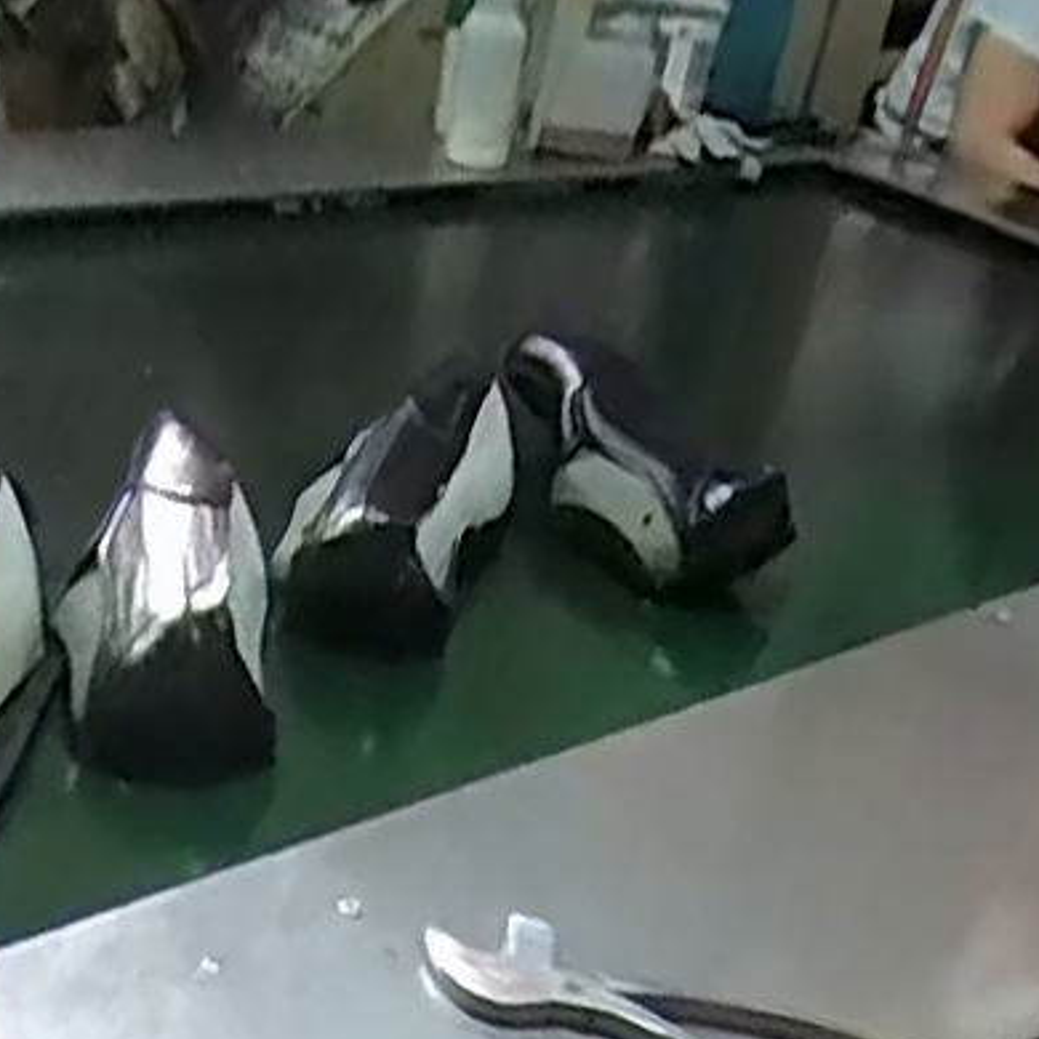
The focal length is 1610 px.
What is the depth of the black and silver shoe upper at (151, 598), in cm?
77.9
